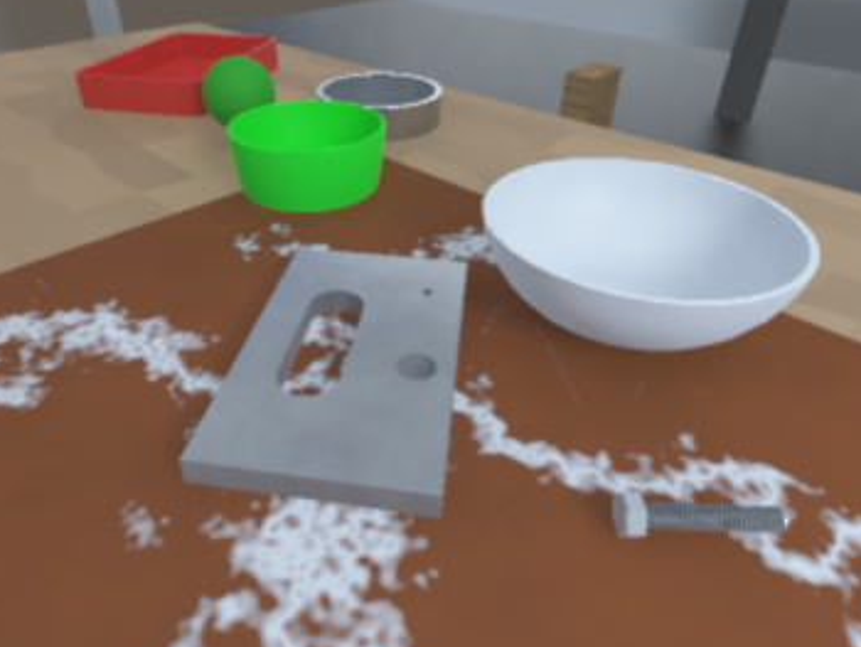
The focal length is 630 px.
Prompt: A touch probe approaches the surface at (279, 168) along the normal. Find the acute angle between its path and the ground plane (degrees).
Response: ~4°

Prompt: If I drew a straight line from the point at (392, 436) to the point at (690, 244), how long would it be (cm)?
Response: ~19.4 centimetres

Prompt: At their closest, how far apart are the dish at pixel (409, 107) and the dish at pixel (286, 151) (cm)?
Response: ~3.5 centimetres

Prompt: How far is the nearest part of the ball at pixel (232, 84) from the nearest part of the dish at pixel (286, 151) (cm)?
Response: ~5.0 centimetres

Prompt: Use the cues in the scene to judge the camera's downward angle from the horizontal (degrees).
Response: ~37°

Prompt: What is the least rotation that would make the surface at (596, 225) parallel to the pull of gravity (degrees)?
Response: ~43°

